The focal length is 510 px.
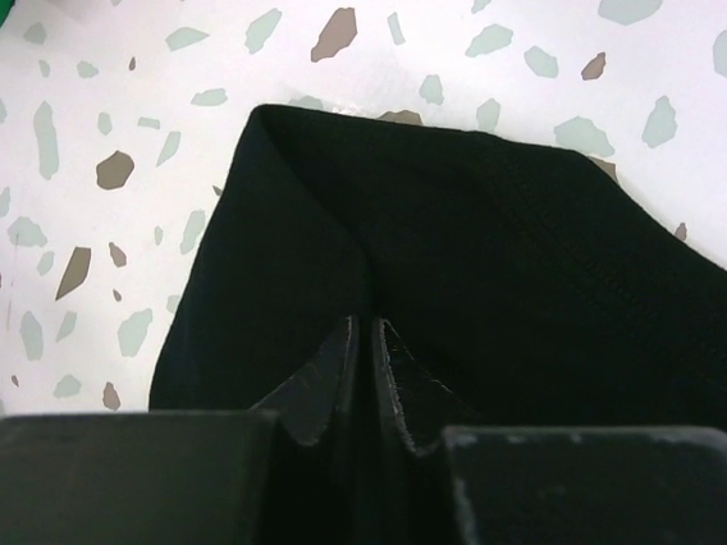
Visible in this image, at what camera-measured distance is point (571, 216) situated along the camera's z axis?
0.465ft

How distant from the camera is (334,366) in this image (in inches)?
4.18

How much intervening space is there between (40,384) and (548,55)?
229 mm

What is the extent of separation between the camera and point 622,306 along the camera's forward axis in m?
0.138

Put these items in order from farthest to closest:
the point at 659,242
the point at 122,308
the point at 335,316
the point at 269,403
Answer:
the point at 122,308 → the point at 335,316 → the point at 659,242 → the point at 269,403

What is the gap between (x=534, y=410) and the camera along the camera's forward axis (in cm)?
14.5

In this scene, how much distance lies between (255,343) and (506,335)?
8.0cm

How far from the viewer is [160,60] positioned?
0.623ft

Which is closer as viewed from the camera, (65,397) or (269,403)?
(269,403)

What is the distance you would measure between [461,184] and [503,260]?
0.026 metres

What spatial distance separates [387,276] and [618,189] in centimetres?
7.0

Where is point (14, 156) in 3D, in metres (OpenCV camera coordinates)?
(-0.149, -0.049, 0.214)

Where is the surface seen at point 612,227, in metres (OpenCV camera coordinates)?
(0.070, -0.013, 0.139)

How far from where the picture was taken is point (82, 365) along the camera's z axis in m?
0.204

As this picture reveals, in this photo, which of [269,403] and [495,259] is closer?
[269,403]

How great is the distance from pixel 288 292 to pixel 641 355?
0.105 m

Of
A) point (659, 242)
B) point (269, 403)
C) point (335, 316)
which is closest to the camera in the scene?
point (269, 403)

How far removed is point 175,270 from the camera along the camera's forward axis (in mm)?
189

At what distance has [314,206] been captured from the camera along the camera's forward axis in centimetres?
16.0

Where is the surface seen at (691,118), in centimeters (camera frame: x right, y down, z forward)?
(9.0, -4.2, 13.5)

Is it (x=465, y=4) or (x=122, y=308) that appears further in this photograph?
(x=122, y=308)

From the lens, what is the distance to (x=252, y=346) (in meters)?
0.166

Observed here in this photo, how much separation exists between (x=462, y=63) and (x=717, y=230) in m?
0.087
